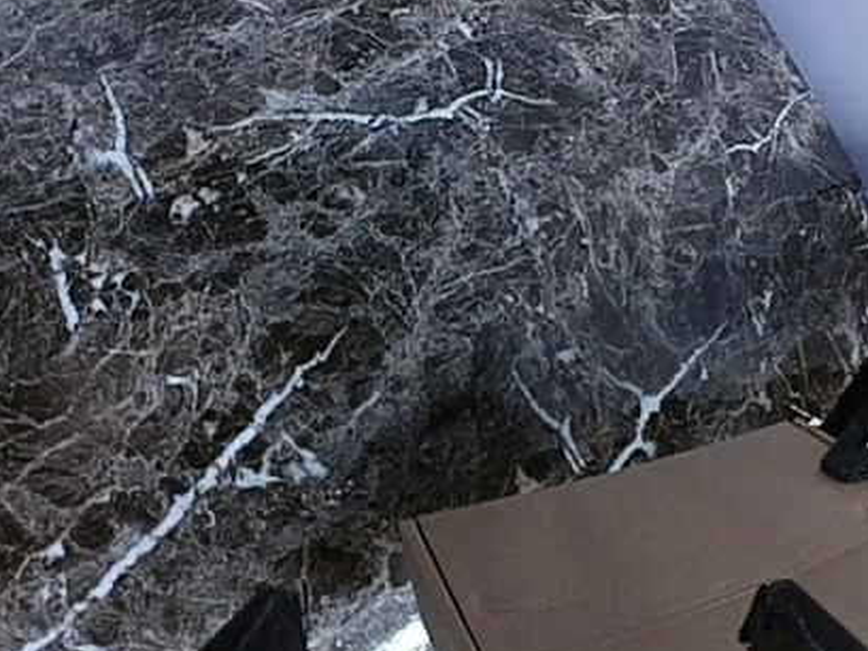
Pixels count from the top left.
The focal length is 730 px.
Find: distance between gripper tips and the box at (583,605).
11.6 centimetres

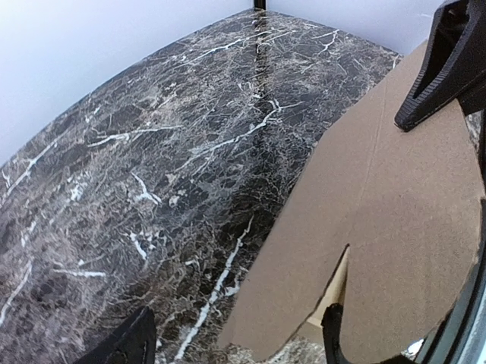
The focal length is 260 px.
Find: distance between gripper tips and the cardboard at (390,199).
7.2 centimetres

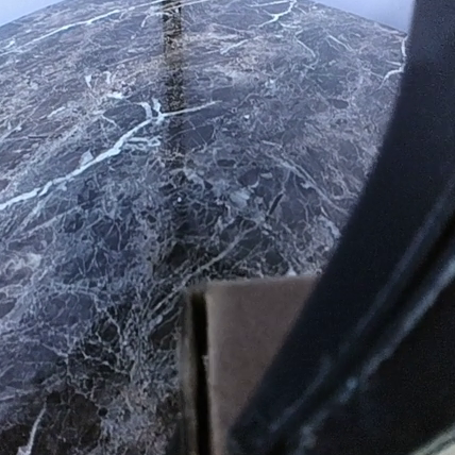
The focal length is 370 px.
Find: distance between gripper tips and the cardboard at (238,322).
6.0 centimetres

